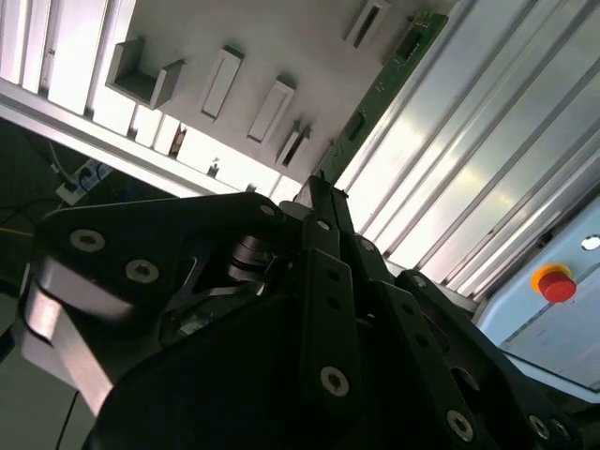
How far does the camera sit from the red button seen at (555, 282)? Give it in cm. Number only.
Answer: 34.5
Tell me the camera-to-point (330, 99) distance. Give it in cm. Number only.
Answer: 30.9
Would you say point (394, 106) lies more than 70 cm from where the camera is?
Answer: No
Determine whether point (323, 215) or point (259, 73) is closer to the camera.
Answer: point (323, 215)
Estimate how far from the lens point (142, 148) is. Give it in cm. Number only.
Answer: 34.5
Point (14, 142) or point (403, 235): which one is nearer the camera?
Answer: point (403, 235)
